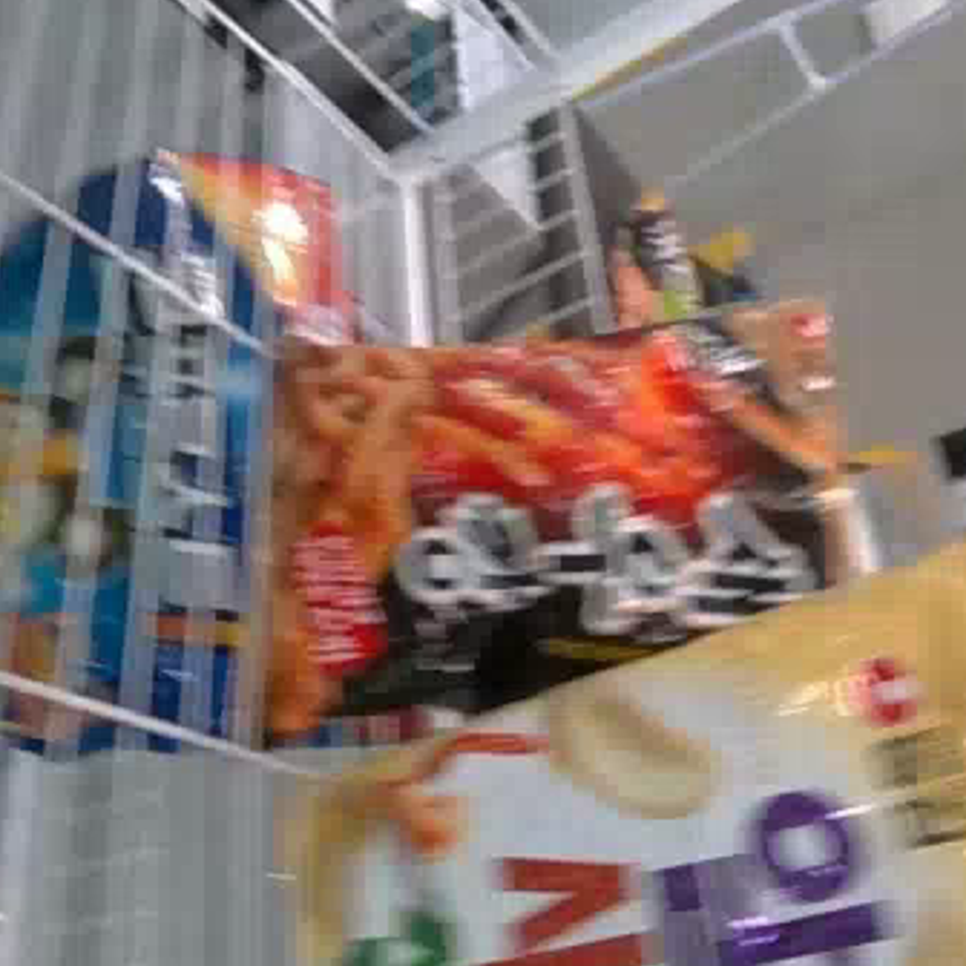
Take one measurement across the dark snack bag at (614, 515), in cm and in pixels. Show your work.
Actual size ≈ 18.4 cm
Edges: (276, 543), (832, 498)
Size in the image = √((832 - 276)² + (543 - 498)²) = 558 px
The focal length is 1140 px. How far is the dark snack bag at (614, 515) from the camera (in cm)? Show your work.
Distance from the camera = focal length × actual size / size in the image = 1140 × 18.4 / 558 = 37.6 cm
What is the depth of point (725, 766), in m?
0.29
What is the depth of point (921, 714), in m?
0.28
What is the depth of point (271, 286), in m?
0.49
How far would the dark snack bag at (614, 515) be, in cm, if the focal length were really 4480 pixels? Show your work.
Distance from the camera = focal length × actual size / size in the image = 4480 × 18.4 / 558 = 147.7 cm
